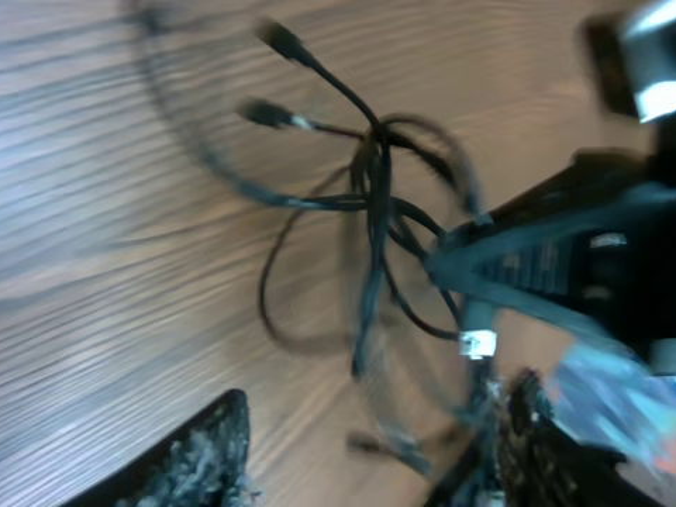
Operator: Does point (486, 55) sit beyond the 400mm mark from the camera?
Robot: yes
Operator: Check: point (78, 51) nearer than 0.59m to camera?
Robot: yes
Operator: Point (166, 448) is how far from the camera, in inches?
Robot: about 2.7in
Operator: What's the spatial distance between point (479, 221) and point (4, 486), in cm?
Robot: about 25.9cm
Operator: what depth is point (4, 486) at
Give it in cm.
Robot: about 23.7cm
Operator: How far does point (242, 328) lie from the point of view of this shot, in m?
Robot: about 0.319m
